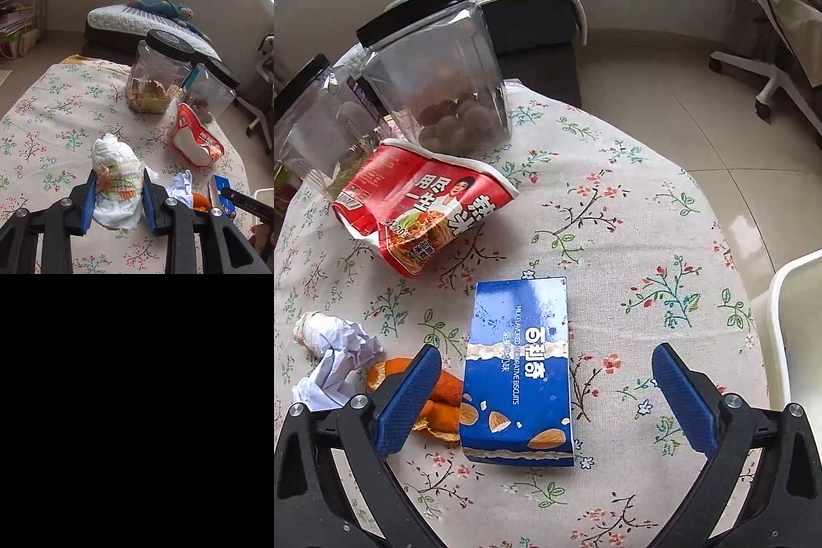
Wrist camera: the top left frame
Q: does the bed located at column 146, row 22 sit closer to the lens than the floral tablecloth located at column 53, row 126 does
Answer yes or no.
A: no
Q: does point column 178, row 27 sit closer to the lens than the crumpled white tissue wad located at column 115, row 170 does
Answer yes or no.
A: no
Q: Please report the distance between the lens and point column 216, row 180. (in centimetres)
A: 27.4 centimetres
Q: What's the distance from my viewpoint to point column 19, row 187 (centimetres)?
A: 17.3 centimetres
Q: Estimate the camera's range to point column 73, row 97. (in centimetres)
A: 29.6 centimetres
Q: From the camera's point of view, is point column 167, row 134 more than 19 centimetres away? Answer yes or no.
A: yes
